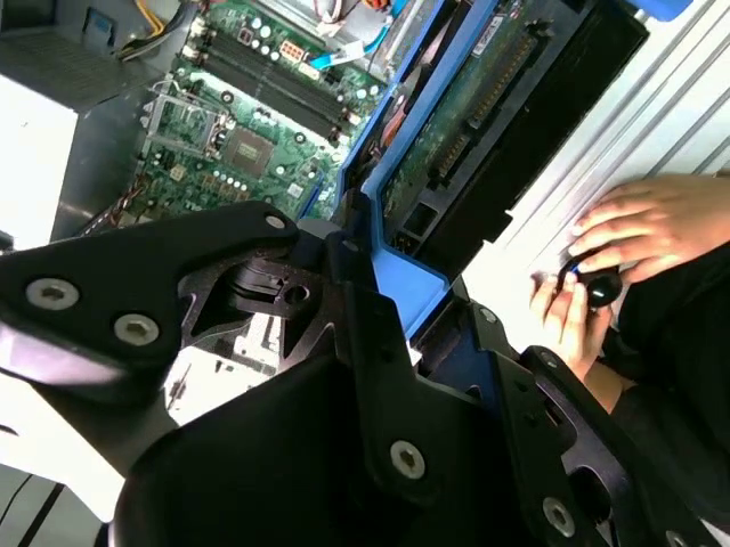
Q1. Is the processor chip located at (x=249, y=150) more than 0.1 meters wide, edge to edge?
A: No B: Yes
A1. A

